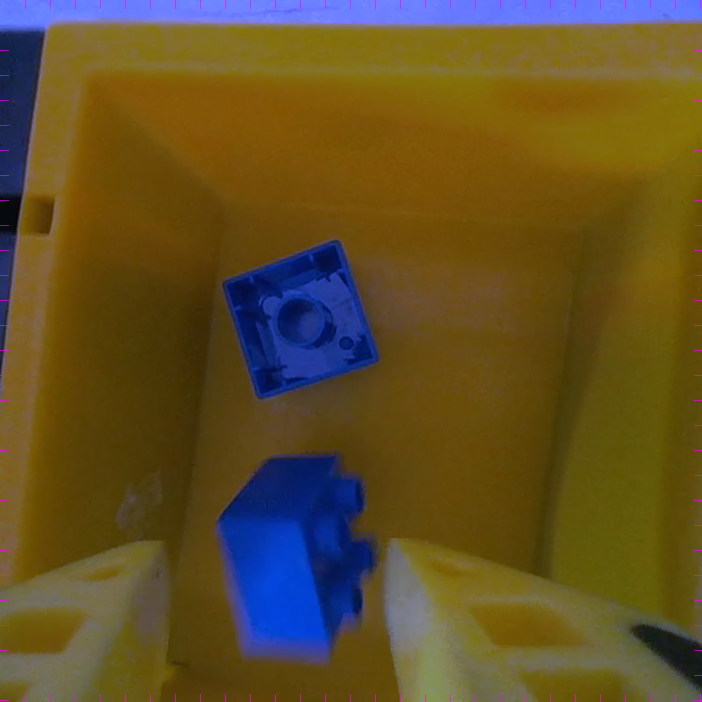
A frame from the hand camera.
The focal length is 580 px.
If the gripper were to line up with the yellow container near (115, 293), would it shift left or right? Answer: left
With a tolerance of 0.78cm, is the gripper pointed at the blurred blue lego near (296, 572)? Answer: no
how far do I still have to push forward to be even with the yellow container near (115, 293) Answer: 4cm
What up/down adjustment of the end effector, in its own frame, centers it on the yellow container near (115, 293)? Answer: up 3cm
